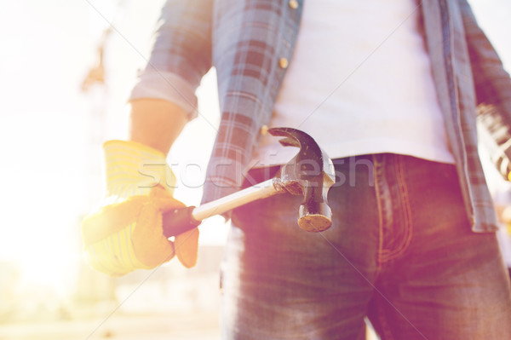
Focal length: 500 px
* **the glove cuff seen at <134, 169> real width:** 11.5 centimetres.
* **range the yellow work glove seen at <134, 214> to the hammer seen at <289, 179>:** 24.1 centimetres.
* **closer to camera (the glove cuff seen at <134, 169> vs the hammer):** The hammer.
* **the hammer width estimate:** 13.8 centimetres.
